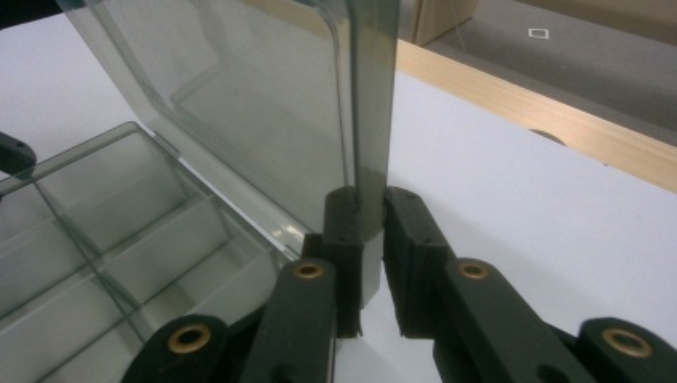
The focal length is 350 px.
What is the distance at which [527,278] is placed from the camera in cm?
20.0

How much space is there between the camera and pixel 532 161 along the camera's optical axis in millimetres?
265

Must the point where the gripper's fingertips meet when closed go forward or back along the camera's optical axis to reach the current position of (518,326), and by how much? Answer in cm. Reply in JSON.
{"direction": "back", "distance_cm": 5.9}

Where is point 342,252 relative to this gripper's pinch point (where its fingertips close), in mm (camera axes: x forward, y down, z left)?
(-37, 7, 8)

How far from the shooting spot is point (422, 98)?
1.050ft

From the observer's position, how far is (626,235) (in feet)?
0.721

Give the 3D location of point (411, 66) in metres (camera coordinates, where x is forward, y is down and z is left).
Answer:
(0.402, -0.146, -0.085)

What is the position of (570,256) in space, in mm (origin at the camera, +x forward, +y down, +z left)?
(210, 39, -142)

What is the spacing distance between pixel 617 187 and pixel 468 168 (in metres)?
0.104

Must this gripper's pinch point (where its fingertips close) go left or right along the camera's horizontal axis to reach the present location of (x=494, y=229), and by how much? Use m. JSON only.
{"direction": "right", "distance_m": 0.092}

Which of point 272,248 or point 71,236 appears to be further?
point 71,236

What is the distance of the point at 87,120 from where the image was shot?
0.975 feet

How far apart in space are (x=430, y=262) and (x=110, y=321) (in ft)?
0.581

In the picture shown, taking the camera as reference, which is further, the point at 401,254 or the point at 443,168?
the point at 443,168

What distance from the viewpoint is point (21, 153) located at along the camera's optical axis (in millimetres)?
199

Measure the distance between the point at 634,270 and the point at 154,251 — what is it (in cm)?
27.0

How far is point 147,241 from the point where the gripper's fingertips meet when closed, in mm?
117

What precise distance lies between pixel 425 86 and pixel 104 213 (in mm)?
280

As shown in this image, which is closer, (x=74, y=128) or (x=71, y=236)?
(x=71, y=236)

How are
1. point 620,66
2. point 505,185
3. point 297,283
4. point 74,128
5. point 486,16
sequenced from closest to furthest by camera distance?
point 297,283
point 505,185
point 74,128
point 620,66
point 486,16

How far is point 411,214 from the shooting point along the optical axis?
88mm

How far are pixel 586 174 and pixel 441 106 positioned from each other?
0.411 ft

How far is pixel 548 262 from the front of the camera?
208 millimetres

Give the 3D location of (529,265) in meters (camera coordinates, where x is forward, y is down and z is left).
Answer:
(0.206, 0.044, -0.114)

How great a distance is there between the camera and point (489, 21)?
198.9 cm

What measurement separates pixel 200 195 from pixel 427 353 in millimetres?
173

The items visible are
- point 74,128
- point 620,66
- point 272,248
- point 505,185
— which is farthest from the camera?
point 620,66
